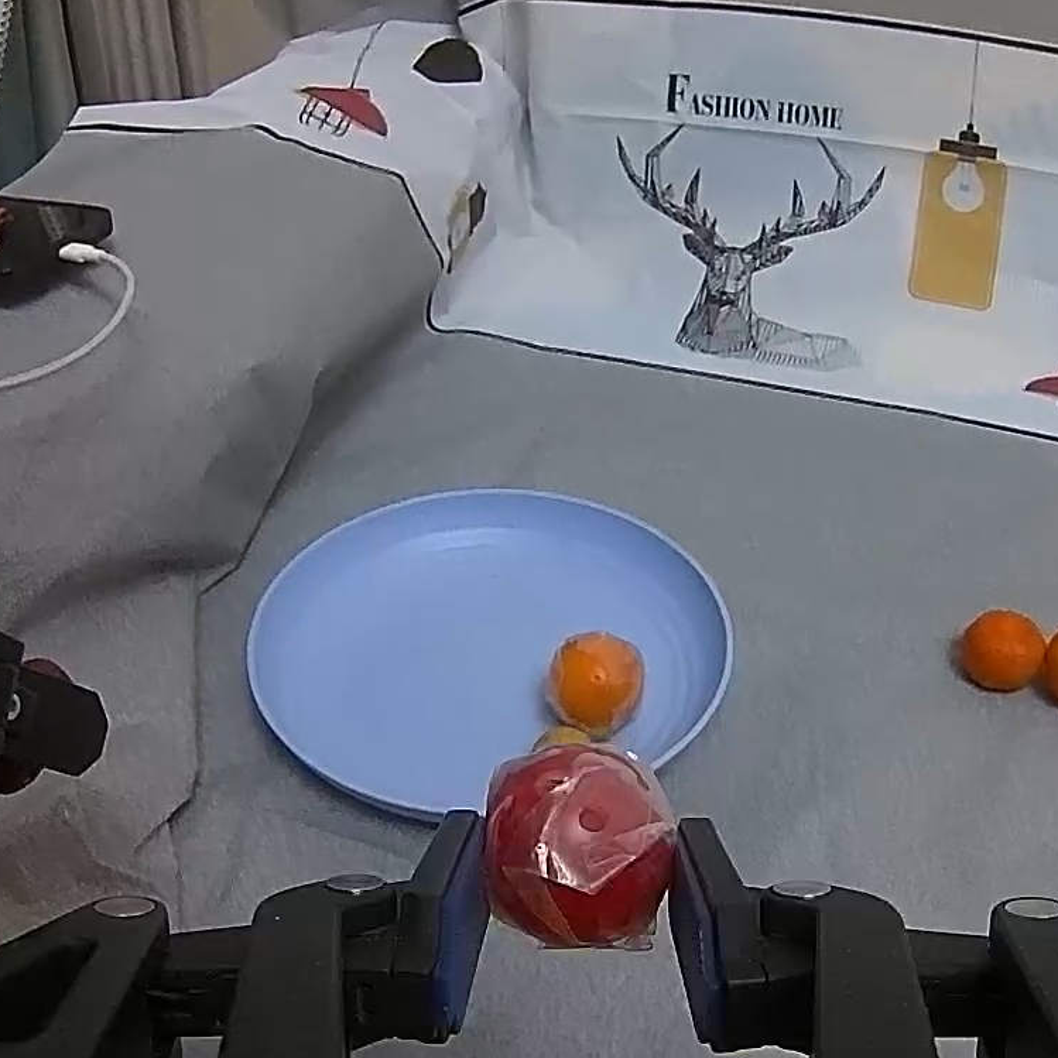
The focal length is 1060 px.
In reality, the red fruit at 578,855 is 0.9 in wide.
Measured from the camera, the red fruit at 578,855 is 5.0 in away.
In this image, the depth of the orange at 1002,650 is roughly 16.6 in.
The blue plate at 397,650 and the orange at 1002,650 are 10.0 in apart.
